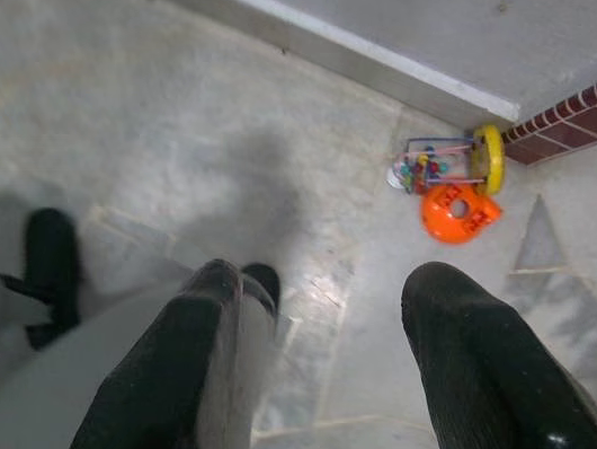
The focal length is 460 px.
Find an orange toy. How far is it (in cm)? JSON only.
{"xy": [455, 214], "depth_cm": 60.9}
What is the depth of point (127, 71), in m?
0.63
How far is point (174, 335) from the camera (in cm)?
6.8
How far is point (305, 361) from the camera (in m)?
0.64
